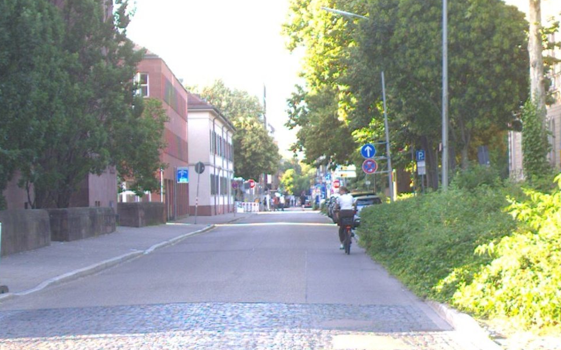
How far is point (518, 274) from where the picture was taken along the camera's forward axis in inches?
900

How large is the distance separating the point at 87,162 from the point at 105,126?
16.7ft

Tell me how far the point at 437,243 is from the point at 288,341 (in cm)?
1215

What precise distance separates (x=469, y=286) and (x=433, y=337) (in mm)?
5498

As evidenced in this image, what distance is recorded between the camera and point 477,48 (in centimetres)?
6067

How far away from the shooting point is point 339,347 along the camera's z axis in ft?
61.8

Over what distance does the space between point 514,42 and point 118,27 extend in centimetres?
1590

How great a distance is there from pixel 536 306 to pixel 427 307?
13.2 feet

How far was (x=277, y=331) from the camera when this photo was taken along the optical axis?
20.8m

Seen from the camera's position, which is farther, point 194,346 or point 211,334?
point 211,334

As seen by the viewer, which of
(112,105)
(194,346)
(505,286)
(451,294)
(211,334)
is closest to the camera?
(194,346)

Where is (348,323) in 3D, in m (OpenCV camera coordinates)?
(0.77, 1.67, 22.44)

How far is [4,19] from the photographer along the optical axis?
142ft

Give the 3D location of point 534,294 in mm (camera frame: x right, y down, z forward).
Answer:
(2822, 1314, 22003)

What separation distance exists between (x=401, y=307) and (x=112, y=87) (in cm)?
4106

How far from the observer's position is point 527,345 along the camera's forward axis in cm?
1891

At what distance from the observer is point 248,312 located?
23880 millimetres

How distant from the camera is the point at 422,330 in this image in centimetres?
2162

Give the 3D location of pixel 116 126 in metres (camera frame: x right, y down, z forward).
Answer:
(-5.36, -1.57, 65.03)

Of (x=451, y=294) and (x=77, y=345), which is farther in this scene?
(x=451, y=294)

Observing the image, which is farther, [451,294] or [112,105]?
[112,105]

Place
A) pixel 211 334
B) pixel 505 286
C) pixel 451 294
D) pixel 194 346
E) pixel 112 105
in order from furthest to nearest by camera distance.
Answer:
pixel 112 105
pixel 451 294
pixel 505 286
pixel 211 334
pixel 194 346

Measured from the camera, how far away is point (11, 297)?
2928 centimetres
